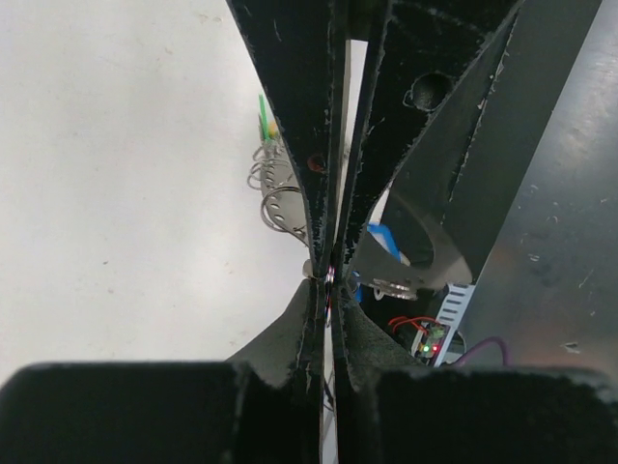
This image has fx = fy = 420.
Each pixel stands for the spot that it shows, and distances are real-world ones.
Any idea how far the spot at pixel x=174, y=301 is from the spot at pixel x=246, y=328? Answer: 8.6 cm
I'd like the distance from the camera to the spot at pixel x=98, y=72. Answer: 38.1 cm
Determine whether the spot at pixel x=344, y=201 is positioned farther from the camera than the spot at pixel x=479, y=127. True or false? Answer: false
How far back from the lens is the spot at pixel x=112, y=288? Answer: 46.9 cm
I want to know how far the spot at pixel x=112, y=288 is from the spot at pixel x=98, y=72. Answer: 22.2 cm
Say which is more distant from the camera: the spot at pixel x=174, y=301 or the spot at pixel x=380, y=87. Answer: the spot at pixel x=174, y=301
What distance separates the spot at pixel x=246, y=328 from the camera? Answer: 48.6 cm
